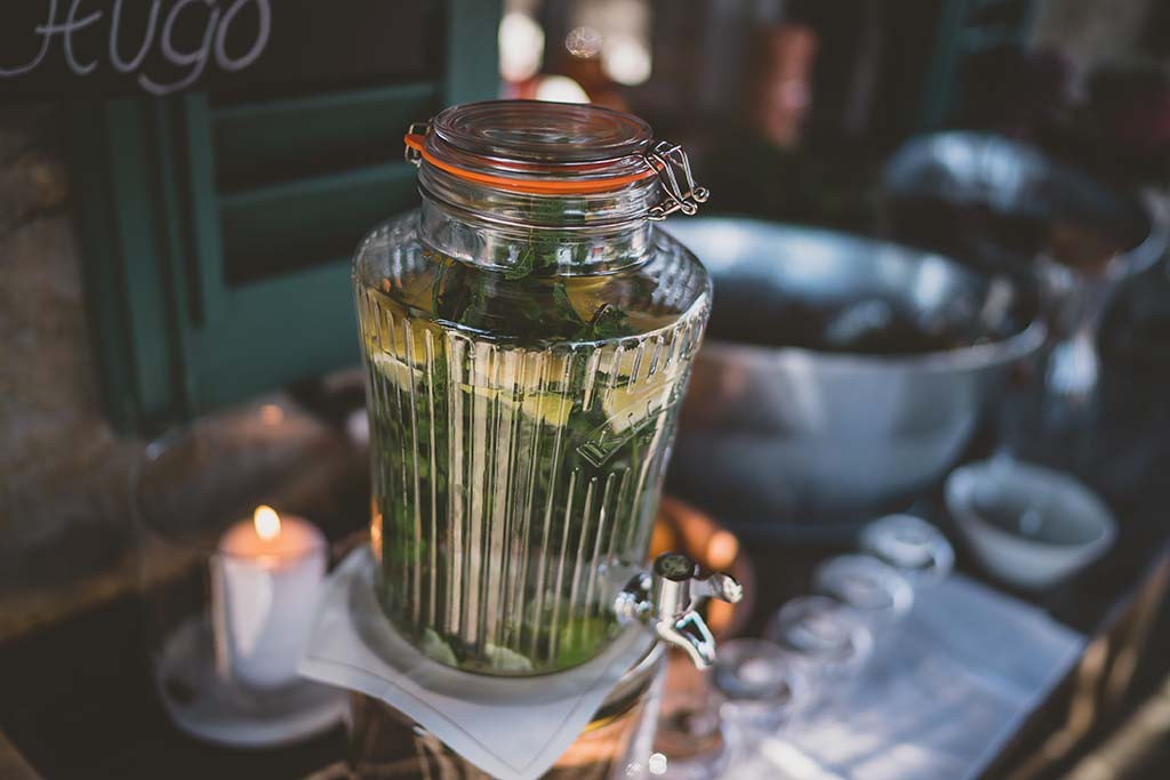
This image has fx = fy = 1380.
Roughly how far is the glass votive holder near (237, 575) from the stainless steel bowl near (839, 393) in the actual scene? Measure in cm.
46.7 centimeters

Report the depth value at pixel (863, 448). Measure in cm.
108.1 centimeters

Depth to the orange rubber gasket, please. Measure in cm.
64.4 centimeters

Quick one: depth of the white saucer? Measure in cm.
89.1 centimeters

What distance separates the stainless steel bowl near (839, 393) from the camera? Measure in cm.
104.5 centimeters

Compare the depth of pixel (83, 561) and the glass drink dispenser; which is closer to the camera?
the glass drink dispenser

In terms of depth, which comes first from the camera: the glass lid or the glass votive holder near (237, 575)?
the glass lid

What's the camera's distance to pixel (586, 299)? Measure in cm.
67.1 centimeters

